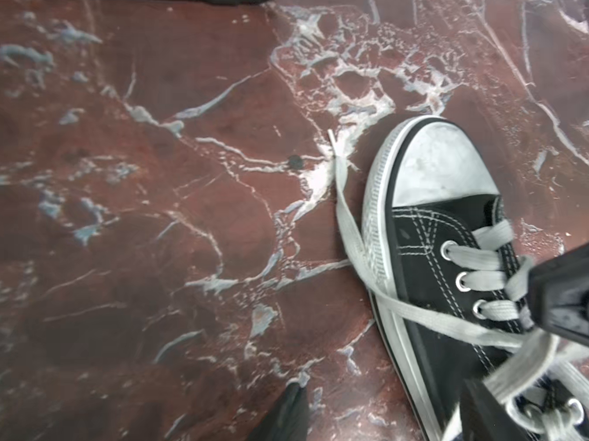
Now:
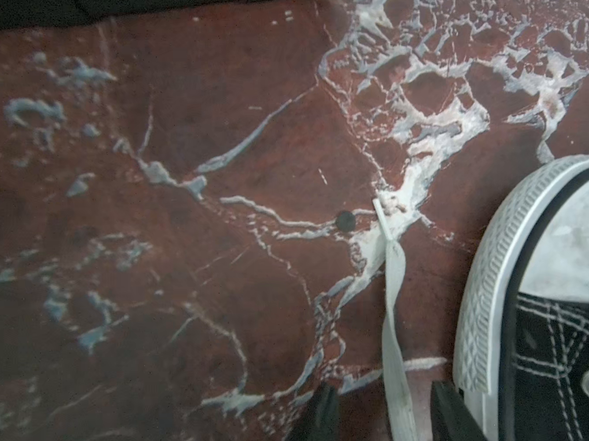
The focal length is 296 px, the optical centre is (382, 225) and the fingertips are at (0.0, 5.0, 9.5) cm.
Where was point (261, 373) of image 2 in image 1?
[234, 264]
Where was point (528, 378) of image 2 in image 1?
[409, 258]
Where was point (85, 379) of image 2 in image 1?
[80, 264]
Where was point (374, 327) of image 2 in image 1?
[321, 235]
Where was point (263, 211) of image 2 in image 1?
[231, 150]
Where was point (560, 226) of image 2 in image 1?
[409, 159]
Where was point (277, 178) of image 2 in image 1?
[241, 128]
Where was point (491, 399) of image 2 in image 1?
[390, 281]
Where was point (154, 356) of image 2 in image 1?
[143, 249]
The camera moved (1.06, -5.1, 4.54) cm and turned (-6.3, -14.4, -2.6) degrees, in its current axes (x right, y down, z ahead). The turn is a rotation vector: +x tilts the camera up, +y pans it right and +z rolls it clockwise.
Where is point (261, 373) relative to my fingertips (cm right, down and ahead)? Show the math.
Same point in image 1: (234, 264)
Lens distortion: small
Corrected for the turn = (234, 264) rotated by (6.3, 14.4, 2.6) degrees = (318, 225)
Parallax in y = 225 − 373 = -148 px
Pixels from centre = 225 − 225 = 0 px
Depth = (focal length × move down − pixels from centre × move ahead) / parallax = (296 × (-5.1) − 0 × 4.54) / (-148) = (-1509.6 − 0) / (-148) = -1509.6 / (-148) = 10.2 cm
Right of the camera ≈ -4.2 cm
Down from the camera ≈ 4.8 cm
From the fingertips = (right, down, depth) − fingertips = (-4.2, 4.8, 10.2) − (0.0, 5.0, 9.5) = (-4.2, -0.2, 0.7) cm
If I closed now, would that point be between the fingertips? maybe
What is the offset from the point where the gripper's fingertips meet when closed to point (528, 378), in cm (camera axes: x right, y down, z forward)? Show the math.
Same point in image 1: (409, 258)
Lens distortion: small
Corrected for the turn = (409, 258) rotated by (6.3, 14.4, 2.6) degrees = (486, 229)
Parallax in y = 229 − 378 = -149 px
Pixels from centre = 229 − 225 = 4 px
Depth = (focal length × move down − pixels from centre × move ahead) / parallax = (296 × (-5.1) − 4 × 4.54) / (-149) = (-1509.6 − 18.16) / (-149) = -1527.76 / (-149) = 10.3 cm
Right of the camera ≈ 5.1 cm
Down from the camera ≈ 5.0 cm
From the fingertips = (right, down, depth) − fingertips = (5.1, 5.0, 10.3) − (0.0, 5.0, 9.5) = (5.1, 0.0, 0.8) cm
If I closed now, would that point be between the fingertips? no
